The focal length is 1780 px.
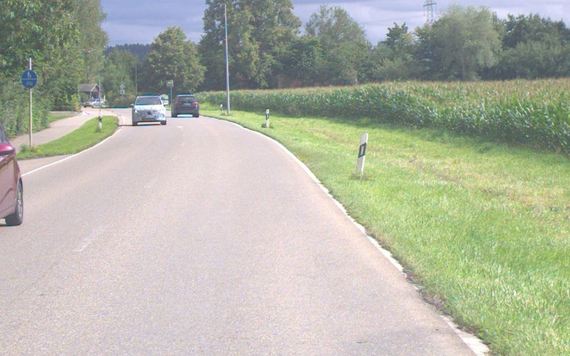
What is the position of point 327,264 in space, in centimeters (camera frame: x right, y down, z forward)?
(39, 79, 1639)

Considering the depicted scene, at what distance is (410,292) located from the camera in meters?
14.1

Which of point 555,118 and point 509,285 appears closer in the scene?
point 509,285

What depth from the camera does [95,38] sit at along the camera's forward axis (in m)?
75.3

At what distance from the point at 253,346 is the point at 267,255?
635 cm

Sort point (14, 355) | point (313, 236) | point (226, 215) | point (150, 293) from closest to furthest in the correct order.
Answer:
point (14, 355) < point (150, 293) < point (313, 236) < point (226, 215)

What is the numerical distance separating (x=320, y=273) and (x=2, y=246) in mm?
4716

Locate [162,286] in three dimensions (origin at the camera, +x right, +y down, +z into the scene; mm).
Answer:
(-998, 883, 14547)

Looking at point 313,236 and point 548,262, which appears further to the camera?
point 313,236

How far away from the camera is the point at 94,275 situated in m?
15.5

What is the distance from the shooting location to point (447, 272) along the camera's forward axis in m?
15.2

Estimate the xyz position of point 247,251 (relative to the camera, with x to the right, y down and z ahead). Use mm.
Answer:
(-375, 732, 17776)

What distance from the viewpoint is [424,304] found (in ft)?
43.7

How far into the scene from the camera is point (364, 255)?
17330mm

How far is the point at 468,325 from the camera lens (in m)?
12.1

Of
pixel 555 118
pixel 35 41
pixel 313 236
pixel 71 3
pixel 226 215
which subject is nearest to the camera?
pixel 313 236

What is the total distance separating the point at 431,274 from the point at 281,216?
7.75m

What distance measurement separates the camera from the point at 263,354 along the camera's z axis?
10.5m

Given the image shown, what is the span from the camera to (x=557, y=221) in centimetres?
2382

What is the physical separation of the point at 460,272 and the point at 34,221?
8.81 m

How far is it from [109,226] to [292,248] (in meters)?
4.05

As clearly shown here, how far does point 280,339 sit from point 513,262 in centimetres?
549
